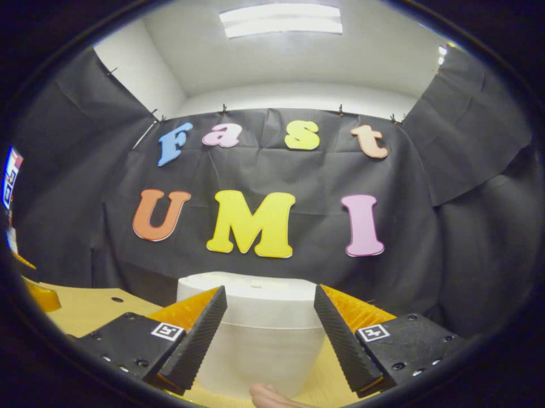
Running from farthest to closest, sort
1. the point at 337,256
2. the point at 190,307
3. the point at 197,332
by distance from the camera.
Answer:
the point at 337,256 → the point at 190,307 → the point at 197,332

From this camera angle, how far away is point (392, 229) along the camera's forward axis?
0.652m

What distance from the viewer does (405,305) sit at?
0.498 metres

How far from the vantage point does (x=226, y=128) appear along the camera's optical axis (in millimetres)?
1012

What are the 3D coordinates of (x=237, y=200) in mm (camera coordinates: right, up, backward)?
(-156, 16, -789)

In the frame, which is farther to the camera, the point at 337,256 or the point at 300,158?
the point at 300,158

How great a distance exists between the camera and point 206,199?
0.809 metres

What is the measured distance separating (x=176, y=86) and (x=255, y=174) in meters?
2.179

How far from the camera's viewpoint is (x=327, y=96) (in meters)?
1.646

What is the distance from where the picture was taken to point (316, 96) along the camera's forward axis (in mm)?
1654

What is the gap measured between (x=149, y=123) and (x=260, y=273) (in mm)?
1436

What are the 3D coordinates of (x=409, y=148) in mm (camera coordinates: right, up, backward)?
(786, 375, -783)

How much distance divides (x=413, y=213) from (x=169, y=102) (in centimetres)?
261.1

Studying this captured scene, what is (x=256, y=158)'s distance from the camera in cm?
89.1

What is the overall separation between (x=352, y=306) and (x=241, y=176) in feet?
2.631

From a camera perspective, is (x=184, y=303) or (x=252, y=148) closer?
(x=184, y=303)

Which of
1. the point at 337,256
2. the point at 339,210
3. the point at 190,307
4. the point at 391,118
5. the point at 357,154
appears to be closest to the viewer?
the point at 190,307

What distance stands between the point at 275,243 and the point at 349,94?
2.096 meters

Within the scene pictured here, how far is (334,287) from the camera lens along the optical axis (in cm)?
60.1

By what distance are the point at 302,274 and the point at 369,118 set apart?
1113 millimetres

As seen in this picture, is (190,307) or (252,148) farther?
(252,148)

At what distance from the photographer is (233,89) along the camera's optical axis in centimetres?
191.4

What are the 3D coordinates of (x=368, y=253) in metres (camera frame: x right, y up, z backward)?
(0.379, -0.220, -0.623)
